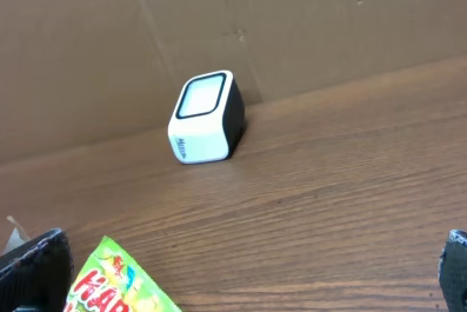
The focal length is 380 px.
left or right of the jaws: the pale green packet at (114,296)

left

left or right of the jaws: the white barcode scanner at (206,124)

left

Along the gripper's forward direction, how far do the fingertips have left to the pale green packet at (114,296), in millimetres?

approx. 152 millimetres

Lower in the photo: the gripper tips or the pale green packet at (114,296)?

the pale green packet at (114,296)

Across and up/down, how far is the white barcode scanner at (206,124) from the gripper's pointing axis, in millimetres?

67 millimetres to the left, 160 millimetres down

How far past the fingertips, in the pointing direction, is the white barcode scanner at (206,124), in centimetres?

approx. 39.0 centimetres

